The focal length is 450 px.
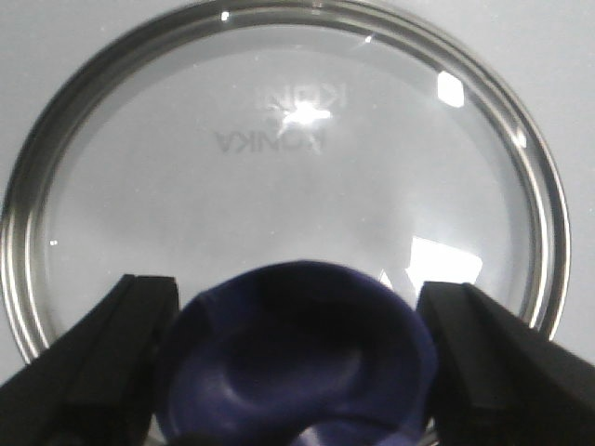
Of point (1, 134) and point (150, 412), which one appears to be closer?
point (150, 412)

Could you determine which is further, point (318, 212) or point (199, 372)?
point (318, 212)

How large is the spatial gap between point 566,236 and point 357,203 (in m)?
0.068

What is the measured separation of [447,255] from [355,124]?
5.4 cm

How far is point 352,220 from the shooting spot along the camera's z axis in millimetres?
150

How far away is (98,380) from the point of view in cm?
7.4

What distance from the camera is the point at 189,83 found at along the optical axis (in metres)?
0.138

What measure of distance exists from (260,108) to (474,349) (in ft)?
0.296

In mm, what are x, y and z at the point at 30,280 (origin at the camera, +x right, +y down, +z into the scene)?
(-88, 26, 151)

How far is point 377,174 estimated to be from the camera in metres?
0.147

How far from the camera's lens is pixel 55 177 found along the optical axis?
0.144m

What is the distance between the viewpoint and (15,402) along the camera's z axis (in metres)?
0.069

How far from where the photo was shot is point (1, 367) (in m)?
0.160

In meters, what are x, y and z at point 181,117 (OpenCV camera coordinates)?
(-0.036, -0.026, 0.141)

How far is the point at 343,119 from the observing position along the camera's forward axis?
0.142 m

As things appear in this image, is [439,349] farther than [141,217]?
No

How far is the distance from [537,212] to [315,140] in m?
0.075

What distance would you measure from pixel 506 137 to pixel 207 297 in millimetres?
106

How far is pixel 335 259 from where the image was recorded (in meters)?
0.153

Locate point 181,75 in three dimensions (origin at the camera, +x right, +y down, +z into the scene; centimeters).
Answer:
(-3.5, -3.8, 13.8)

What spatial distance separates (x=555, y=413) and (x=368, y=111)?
0.312 feet
